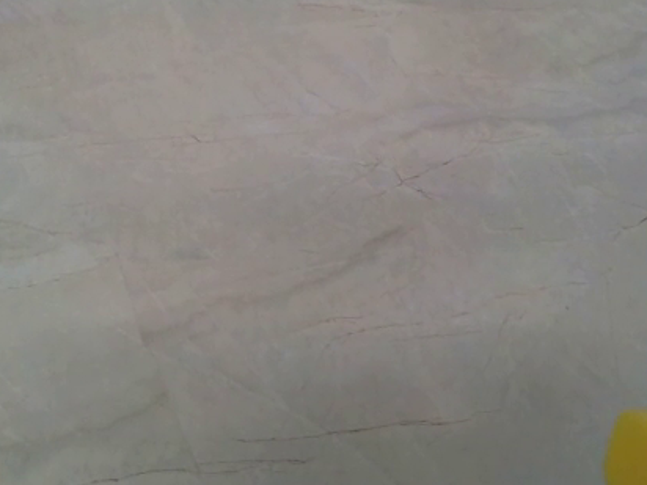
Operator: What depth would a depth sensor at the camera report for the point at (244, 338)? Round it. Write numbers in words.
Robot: nineteen centimetres
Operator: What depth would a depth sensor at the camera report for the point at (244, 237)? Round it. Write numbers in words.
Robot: twenty-two centimetres
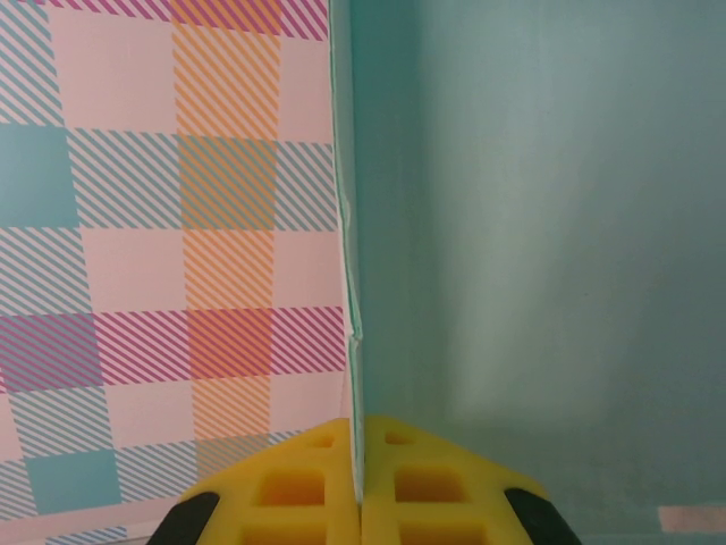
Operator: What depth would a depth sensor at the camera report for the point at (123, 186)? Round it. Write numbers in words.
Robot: thirty-nine centimetres
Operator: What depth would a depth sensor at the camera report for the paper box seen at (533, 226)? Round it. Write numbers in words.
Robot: twelve centimetres
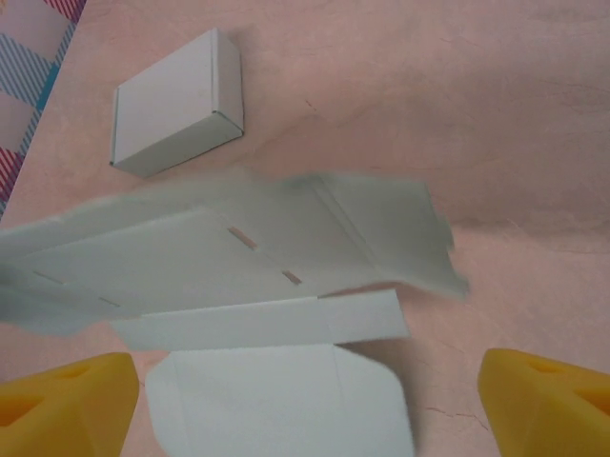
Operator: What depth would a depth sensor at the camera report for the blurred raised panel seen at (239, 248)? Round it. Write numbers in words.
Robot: eighteen centimetres
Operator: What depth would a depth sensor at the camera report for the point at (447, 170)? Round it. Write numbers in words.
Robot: twenty-six centimetres
